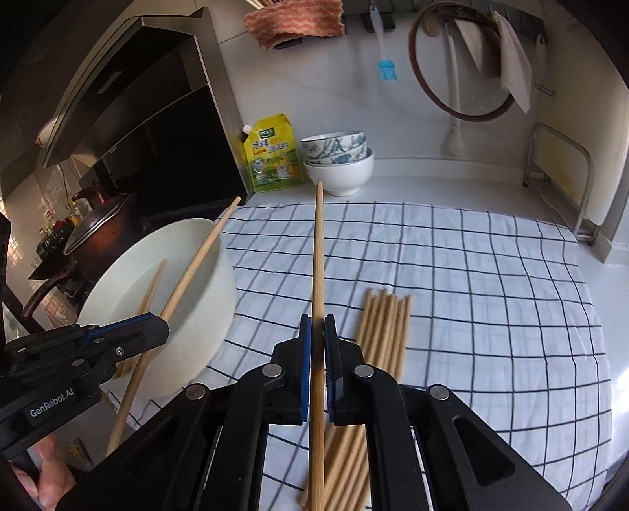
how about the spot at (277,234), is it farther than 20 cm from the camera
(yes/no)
Yes.
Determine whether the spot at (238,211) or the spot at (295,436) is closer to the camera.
Closer: the spot at (295,436)
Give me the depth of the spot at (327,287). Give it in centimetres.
Its depth is about 29.6 cm.
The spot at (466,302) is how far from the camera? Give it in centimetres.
Depth: 23.5 cm.
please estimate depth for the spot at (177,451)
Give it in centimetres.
It's about 4.0 cm away.
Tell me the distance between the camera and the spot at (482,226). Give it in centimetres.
Maybe 29.7 cm.
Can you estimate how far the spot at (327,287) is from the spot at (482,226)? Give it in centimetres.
Around 25.2 cm, point to point.
